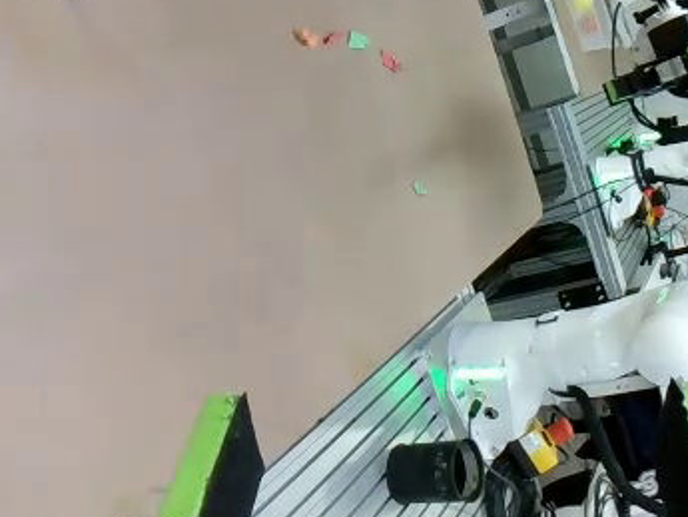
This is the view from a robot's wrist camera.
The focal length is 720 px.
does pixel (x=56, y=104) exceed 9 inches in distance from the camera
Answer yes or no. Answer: yes
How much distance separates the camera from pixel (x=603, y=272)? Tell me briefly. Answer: Relative to the camera, pixel (x=603, y=272) sits at a depth of 2077 millimeters.
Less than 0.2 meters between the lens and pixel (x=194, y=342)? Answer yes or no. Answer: no
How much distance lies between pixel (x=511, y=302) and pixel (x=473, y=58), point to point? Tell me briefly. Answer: The straight-line distance between pixel (x=511, y=302) and pixel (x=473, y=58) is 1448 millimeters.
